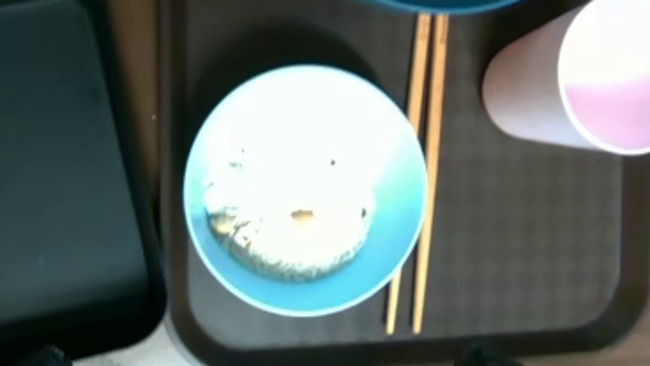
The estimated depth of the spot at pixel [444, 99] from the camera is 348 millimeters.
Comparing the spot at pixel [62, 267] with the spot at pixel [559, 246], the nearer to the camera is the spot at pixel [62, 267].
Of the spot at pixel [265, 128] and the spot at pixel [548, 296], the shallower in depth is the spot at pixel [265, 128].
